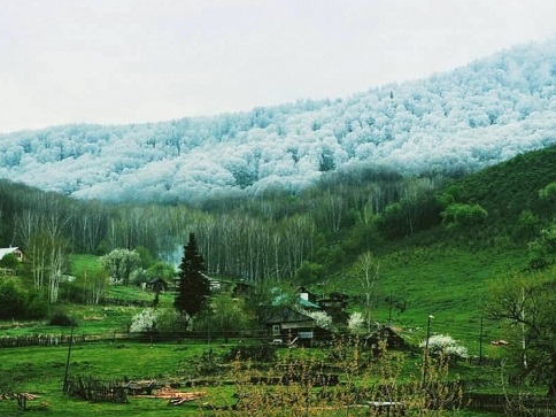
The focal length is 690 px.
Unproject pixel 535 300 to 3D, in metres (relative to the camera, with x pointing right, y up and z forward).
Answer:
(17.95, -6.41, 47.02)

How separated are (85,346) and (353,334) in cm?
2670

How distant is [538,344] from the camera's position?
138ft

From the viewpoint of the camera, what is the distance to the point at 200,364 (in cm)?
5699

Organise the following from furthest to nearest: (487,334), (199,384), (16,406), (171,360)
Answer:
(487,334) > (171,360) > (199,384) > (16,406)

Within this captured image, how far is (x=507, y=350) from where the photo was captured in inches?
1848

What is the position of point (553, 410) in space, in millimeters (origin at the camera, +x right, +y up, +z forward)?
(13030, -9584, 31952)

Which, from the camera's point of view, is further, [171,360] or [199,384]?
[171,360]

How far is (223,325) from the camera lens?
77.3 metres

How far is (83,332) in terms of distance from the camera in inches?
3073

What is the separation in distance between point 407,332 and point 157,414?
4347 centimetres

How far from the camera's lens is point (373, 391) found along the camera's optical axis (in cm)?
1532

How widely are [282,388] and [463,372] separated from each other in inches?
1728

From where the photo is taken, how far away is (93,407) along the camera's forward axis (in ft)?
135

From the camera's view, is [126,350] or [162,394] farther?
[126,350]

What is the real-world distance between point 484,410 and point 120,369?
2940 centimetres

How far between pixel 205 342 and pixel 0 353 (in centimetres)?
1926

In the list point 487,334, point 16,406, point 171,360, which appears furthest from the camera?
point 487,334

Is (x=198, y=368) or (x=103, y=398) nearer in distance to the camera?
(x=103, y=398)

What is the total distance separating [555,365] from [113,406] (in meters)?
26.6

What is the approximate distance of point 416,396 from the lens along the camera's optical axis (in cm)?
1387

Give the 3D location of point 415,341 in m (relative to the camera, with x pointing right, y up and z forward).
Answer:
(13.96, -13.56, 69.23)

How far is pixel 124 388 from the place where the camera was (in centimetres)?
4505
